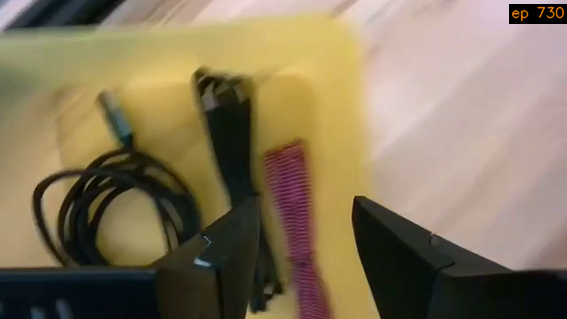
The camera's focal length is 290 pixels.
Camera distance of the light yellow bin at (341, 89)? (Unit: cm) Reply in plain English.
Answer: From where the picture was taken, the light yellow bin at (341, 89) is about 19.1 cm away.
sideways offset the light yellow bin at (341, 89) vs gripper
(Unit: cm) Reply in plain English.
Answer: Lining my fingers up with the light yellow bin at (341, 89) takes a sideways move of 2.7 cm right.
